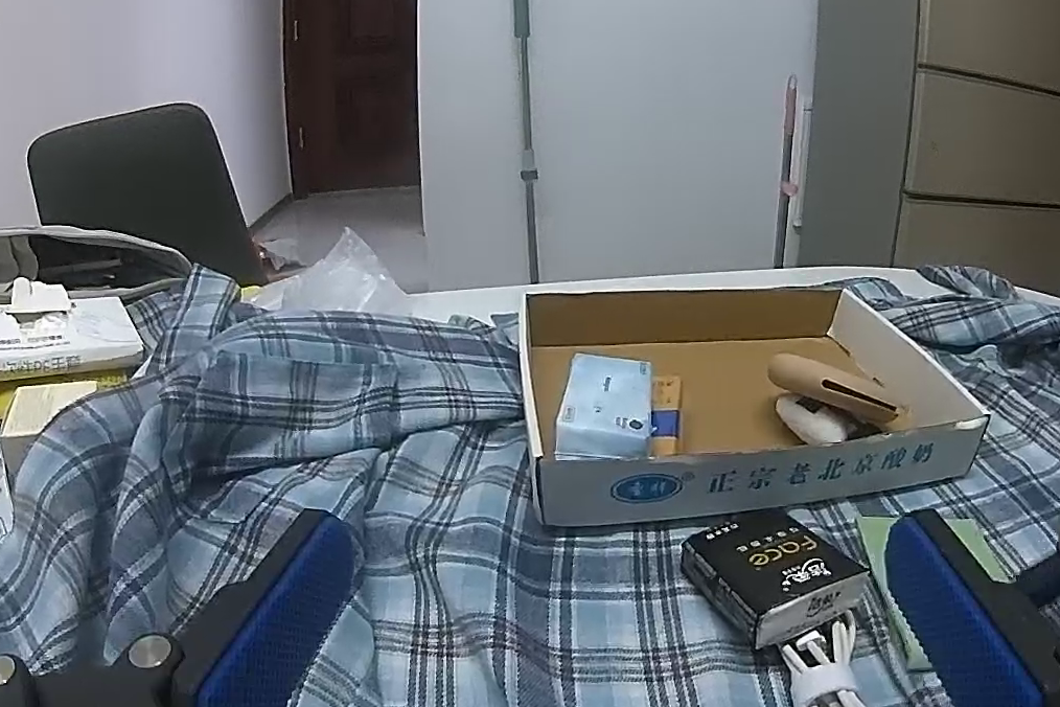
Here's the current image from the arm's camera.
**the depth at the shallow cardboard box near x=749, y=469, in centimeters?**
28.2 cm.

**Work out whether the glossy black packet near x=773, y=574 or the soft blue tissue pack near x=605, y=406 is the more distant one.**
The soft blue tissue pack.

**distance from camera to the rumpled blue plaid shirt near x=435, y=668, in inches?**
8.3 in.

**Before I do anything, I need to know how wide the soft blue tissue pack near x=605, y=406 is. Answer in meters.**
0.043 m.

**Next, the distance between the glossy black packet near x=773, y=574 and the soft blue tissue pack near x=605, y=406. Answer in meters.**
0.111 m.

